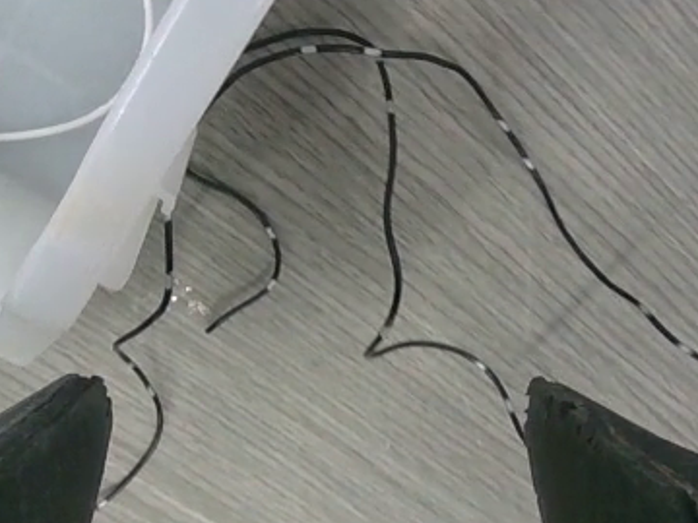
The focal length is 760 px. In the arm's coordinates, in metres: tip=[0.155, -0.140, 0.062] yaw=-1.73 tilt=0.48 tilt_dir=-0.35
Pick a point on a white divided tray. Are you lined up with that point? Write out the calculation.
White divided tray: pixel (4, 31)
Where the gripper would land: (296, 305)
Offset right in the picture ≈ -0.062 m
Offset up in the picture ≈ 0.066 m
Picture right, in the arm's axes = (cos(yaw), sin(yaw)) = (cos(-1.73), sin(-1.73)) = (-0.159, -0.987)
Picture up, in the arm's axes = (-sin(yaw), cos(yaw)) = (0.987, -0.159)
Move = offset right × picture right + offset up × picture up = -0.062 × (-0.159, -0.987) + 0.066 × (0.987, -0.159) = (0.075, 0.051) m
Goal = tip + move = (0.155, -0.140) + (0.075, 0.051) = (0.230, -0.089) m
Distance to move = √(0.075² + 0.051²) = 0.091 m
Lined up (within 0.02 m)? 0.091 ≥ 0.02, so no
